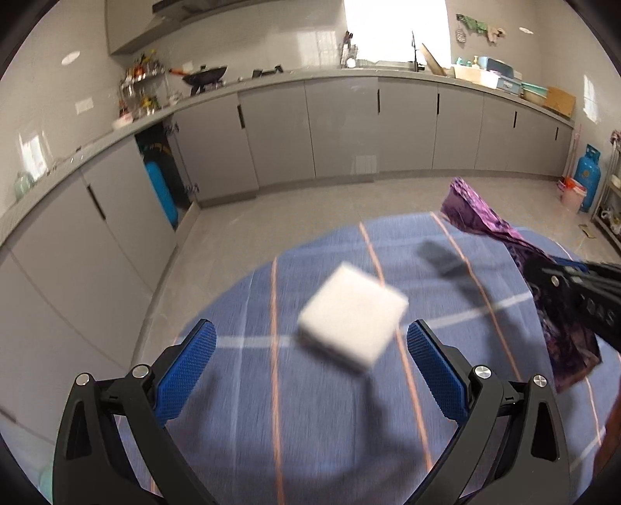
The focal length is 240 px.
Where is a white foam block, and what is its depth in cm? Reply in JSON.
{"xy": [352, 314], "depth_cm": 14.8}
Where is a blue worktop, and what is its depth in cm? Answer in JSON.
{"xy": [310, 446], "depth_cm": 11.2}
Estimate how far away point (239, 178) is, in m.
1.461
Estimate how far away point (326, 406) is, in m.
0.132
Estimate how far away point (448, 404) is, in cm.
6.3
